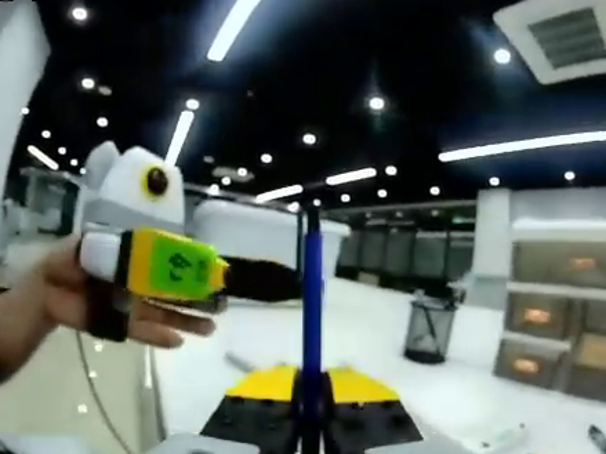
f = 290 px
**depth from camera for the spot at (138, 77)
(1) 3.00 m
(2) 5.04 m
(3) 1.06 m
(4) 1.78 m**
(1) 3.00 m

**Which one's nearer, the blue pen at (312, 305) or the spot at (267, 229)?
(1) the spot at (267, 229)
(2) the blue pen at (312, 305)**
(2) the blue pen at (312, 305)

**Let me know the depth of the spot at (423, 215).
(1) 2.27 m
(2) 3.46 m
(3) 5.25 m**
(3) 5.25 m

